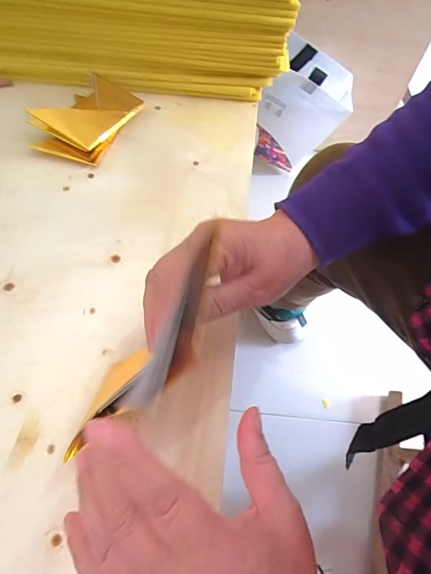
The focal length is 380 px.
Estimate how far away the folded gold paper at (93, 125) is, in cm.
40.7
